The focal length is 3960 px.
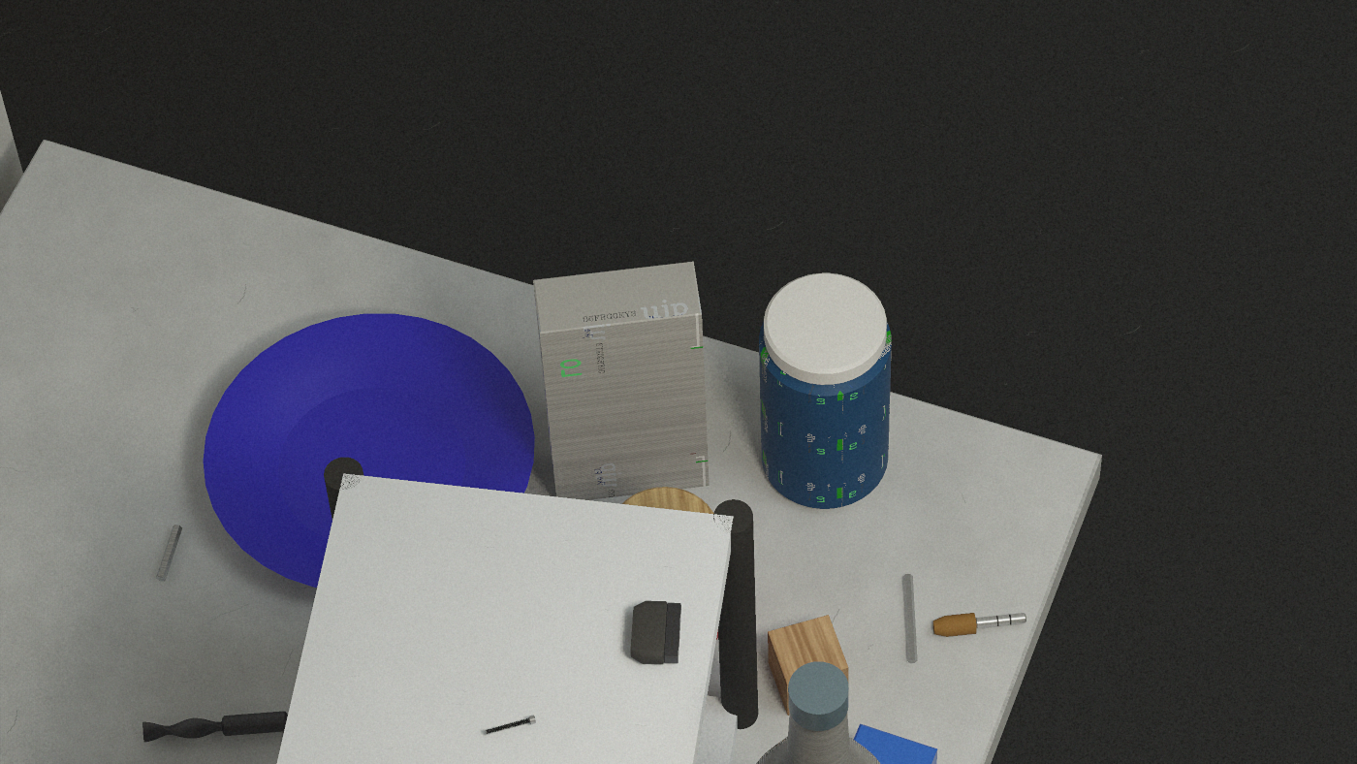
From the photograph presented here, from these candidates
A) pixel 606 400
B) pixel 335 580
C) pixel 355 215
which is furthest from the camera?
pixel 355 215

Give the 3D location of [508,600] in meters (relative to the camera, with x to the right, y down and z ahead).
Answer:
(-0.090, 0.115, 2.092)

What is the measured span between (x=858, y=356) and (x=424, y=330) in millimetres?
312

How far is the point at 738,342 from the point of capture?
3252mm

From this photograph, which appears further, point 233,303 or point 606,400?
point 233,303

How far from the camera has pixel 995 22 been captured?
11.258 ft

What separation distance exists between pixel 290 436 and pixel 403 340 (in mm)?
92

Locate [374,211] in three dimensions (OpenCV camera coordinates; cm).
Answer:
(-25.6, -14.3, 333.8)

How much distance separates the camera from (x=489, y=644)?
2078 millimetres

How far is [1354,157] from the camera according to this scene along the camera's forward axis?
3.34 meters

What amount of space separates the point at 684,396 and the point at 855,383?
0.10m

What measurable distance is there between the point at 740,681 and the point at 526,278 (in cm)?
109.3

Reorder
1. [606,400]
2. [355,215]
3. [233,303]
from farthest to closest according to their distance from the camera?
[355,215] → [233,303] → [606,400]

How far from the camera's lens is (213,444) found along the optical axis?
7.828ft

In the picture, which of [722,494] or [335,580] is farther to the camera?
[722,494]

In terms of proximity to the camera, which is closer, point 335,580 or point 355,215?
point 335,580

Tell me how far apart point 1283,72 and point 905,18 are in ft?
1.08

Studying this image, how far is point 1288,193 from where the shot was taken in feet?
10.89

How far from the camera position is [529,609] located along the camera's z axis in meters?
2.09

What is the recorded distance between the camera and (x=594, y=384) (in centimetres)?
227.8

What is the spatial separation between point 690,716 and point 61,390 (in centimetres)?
57.1

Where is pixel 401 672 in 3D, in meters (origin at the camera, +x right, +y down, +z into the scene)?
(-0.145, 0.152, 2.070)

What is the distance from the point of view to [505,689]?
2062 mm
